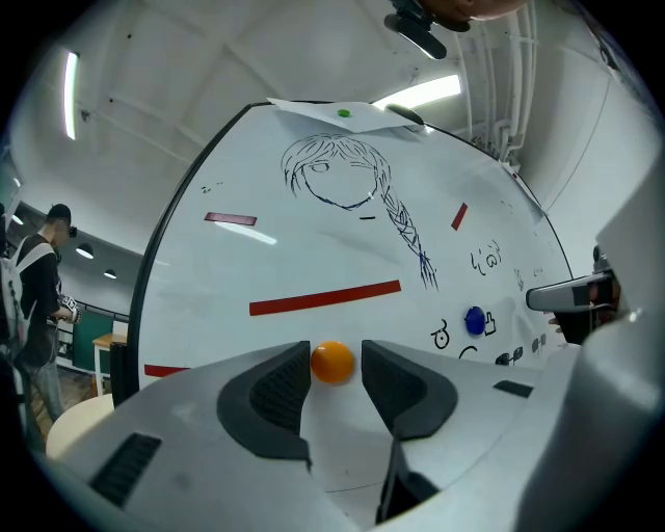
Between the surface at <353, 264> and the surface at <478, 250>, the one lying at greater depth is the surface at <478, 250>.
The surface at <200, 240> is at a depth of 0.128 m.
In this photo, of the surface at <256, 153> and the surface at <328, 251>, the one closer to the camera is the surface at <328, 251>.
